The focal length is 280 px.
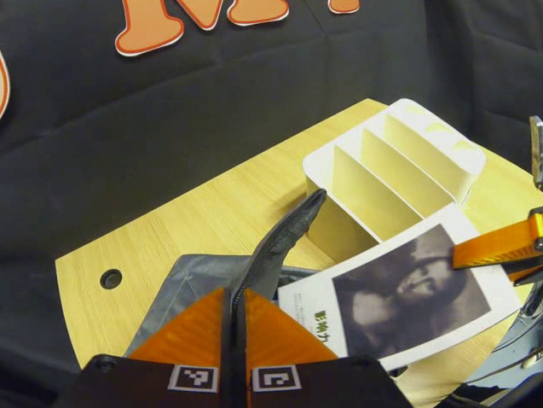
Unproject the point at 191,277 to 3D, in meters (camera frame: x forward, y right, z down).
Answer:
(0.470, -0.142, 0.157)

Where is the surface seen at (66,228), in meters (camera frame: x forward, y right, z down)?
(0.494, -0.461, 0.076)

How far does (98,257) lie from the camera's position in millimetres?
549

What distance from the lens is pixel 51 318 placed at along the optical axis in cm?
49.3

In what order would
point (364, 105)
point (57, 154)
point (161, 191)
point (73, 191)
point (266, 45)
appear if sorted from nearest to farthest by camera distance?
point (57, 154) → point (73, 191) → point (266, 45) → point (161, 191) → point (364, 105)

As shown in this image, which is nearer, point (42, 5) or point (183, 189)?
point (42, 5)

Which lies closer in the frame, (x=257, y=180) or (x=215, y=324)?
(x=215, y=324)

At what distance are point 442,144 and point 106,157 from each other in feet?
2.32

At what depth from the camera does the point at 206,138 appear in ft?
1.95

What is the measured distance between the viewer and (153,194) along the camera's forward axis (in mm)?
602

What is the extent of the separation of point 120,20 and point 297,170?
1.858 feet

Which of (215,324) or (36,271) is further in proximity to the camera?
(36,271)

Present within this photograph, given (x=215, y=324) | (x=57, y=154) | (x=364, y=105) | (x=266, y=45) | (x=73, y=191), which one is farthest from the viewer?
(x=364, y=105)

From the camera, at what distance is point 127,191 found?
547mm

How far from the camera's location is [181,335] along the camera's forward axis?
9.2cm

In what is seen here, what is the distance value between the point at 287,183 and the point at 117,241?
453 mm

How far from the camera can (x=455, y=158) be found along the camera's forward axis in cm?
46.7

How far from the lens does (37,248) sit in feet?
1.52

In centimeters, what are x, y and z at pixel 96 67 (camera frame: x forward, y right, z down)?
(31.9, -27.4, -24.7)

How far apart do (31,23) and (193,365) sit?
1.591ft

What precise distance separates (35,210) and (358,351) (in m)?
0.61

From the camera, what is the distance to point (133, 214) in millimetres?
601

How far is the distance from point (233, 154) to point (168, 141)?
0.20 m
